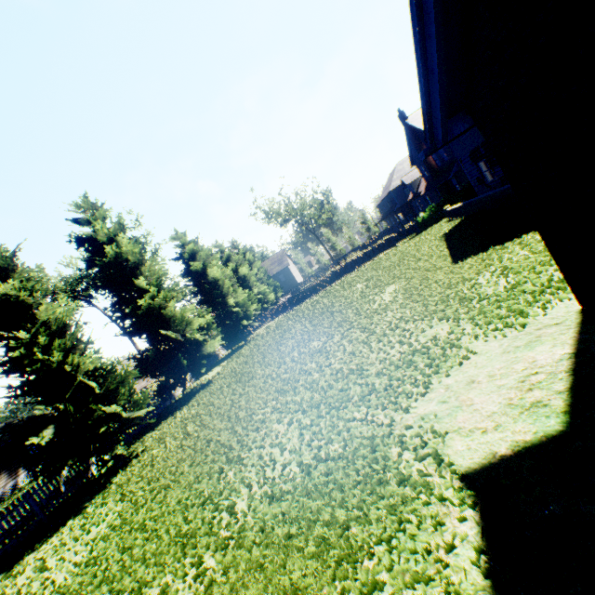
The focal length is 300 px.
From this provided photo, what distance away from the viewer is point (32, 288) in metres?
11.6

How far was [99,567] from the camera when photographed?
5512mm

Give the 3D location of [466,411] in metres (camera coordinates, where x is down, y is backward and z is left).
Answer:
(1.48, -3.85, -2.19)

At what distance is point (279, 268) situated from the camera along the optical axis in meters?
69.7

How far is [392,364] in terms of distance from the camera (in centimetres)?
625

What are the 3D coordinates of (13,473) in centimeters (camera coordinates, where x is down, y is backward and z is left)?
(1651, -2788, 2661)

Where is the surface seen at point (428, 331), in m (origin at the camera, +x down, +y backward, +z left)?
(0.77, -6.77, -2.97)

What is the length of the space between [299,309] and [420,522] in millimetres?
24418

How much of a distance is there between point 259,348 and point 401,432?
52.0 ft

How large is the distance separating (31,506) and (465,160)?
97.7 feet

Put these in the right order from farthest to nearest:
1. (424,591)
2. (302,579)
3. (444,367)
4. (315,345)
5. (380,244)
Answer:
1. (380,244)
2. (315,345)
3. (444,367)
4. (302,579)
5. (424,591)

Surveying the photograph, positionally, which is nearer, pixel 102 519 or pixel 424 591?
pixel 424 591

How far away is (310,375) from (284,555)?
525cm

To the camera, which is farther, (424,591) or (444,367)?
(444,367)

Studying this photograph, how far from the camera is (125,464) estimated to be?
11859mm

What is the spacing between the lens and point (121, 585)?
465 cm

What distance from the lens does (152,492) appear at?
7.40 m

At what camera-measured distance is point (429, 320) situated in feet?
23.8

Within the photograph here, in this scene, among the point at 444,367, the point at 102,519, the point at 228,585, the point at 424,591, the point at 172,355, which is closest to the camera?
the point at 424,591

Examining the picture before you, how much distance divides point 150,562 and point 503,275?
29.4ft

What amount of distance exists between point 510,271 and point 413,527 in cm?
630

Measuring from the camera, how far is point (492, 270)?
797 centimetres
